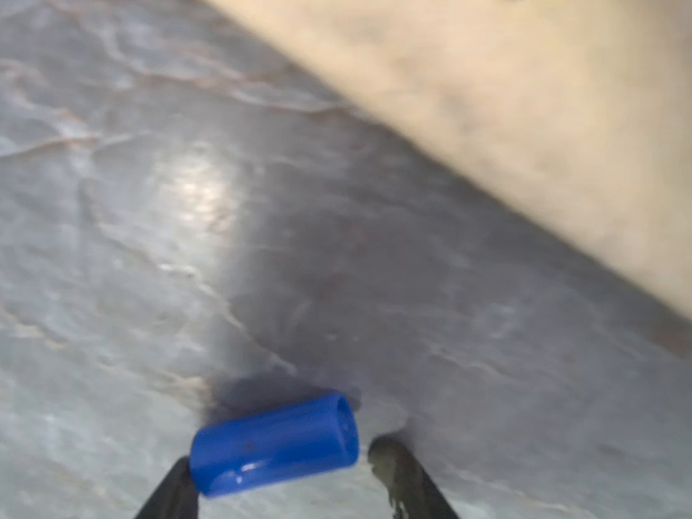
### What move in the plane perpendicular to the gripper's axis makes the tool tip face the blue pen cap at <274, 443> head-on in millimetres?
Left: 3 mm / up: 16 mm

